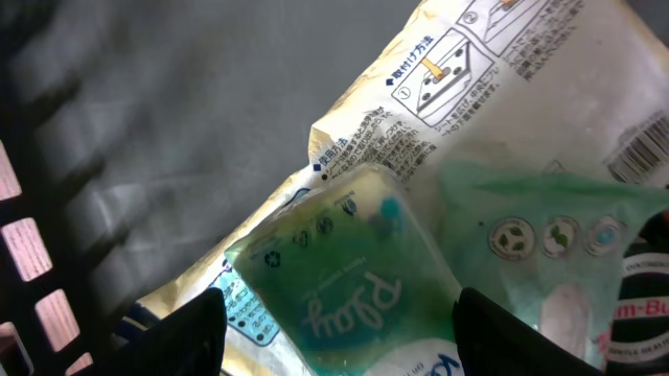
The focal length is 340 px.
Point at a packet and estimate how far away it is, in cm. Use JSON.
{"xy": [340, 264], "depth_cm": 9.1}
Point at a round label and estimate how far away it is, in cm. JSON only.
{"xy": [512, 238], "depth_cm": 11.2}
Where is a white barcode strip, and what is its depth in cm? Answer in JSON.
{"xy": [642, 157], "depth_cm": 12.0}
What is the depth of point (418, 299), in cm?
9.3
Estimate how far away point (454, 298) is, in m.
0.095
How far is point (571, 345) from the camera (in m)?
0.116
